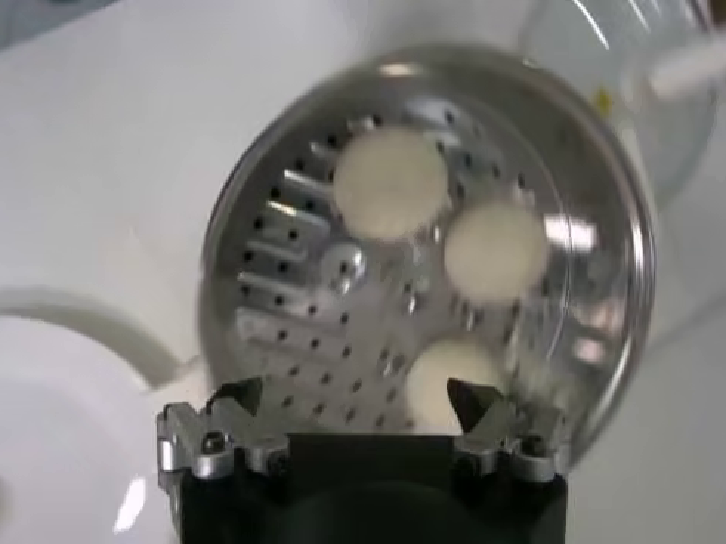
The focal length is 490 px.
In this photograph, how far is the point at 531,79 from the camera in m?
0.286

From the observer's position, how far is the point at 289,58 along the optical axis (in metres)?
0.463

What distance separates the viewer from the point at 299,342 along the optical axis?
0.343 meters

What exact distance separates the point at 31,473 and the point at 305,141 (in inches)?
15.42

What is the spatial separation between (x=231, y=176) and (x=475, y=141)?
19.3 cm

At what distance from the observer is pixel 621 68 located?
22.94 inches

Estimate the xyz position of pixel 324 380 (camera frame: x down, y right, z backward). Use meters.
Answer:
(0.080, -0.029, -0.355)

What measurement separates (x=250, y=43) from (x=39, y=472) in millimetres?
443

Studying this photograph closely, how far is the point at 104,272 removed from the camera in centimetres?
42.7

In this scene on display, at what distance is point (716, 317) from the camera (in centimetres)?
64.5

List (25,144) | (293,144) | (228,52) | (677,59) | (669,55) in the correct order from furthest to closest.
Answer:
(669,55), (677,59), (228,52), (25,144), (293,144)

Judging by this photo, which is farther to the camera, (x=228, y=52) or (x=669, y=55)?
(x=669, y=55)

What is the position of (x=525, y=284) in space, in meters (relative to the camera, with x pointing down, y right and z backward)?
(0.009, 0.113, -0.344)

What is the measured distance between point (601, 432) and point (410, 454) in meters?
0.233

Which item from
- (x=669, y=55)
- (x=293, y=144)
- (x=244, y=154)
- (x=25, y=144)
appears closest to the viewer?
(x=244, y=154)

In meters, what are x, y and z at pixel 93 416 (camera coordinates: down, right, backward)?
(0.134, -0.250, -0.431)

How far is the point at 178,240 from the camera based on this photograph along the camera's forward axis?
0.446 meters

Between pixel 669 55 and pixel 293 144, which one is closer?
pixel 293 144

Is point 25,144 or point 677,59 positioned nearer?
point 25,144

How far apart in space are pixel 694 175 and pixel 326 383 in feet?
1.833

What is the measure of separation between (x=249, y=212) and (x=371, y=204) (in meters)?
0.082

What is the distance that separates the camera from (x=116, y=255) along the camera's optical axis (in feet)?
1.407

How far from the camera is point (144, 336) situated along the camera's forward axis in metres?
0.444
